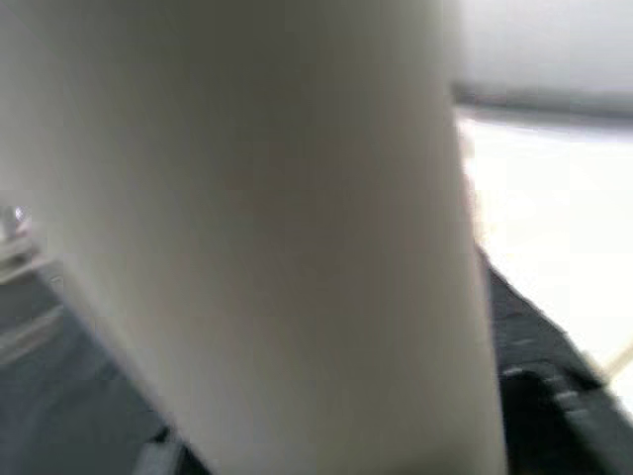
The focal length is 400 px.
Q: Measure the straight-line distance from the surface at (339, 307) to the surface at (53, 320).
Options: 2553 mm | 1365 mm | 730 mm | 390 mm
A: 390 mm
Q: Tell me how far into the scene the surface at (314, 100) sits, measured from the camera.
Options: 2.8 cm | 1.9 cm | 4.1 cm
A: 4.1 cm
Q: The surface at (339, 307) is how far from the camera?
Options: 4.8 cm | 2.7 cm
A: 4.8 cm
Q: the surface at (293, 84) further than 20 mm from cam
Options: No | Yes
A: Yes
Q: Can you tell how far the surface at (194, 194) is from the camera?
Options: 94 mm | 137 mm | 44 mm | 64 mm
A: 44 mm
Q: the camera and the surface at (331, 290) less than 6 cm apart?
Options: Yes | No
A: Yes
